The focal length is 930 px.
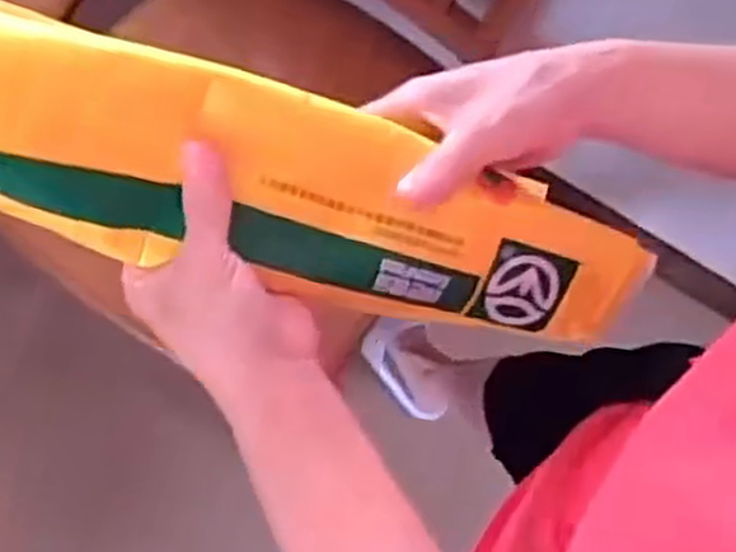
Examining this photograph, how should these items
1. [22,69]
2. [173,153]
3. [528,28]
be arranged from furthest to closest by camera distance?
[528,28] → [173,153] → [22,69]

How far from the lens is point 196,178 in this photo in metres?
0.39

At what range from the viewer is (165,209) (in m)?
0.40

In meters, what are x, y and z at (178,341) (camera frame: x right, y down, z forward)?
(-0.082, 0.028, 0.398)

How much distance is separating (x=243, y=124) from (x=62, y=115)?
81 millimetres

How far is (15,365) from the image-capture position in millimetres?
1233

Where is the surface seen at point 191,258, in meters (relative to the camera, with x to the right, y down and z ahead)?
(-0.075, -0.007, 0.393)

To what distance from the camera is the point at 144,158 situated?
38.2 centimetres

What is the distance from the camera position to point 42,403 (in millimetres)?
1266

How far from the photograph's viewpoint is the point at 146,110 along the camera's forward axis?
37.2 cm

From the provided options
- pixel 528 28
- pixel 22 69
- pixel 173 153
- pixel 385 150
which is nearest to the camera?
pixel 22 69

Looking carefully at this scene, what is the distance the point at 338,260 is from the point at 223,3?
2.182ft

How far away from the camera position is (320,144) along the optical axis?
418 mm

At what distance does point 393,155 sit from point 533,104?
6.6cm

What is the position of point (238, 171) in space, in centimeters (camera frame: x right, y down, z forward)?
(-5.7, -4.6, 40.6)

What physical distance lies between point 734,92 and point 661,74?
32 mm

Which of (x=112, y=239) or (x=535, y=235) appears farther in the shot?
(x=535, y=235)

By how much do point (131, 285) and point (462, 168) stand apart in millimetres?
157

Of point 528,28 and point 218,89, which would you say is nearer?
point 218,89

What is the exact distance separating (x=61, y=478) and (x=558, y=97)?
107.7cm

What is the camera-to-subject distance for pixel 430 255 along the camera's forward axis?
0.44 meters

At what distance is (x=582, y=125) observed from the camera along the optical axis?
45.1 cm

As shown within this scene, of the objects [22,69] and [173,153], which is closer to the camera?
[22,69]
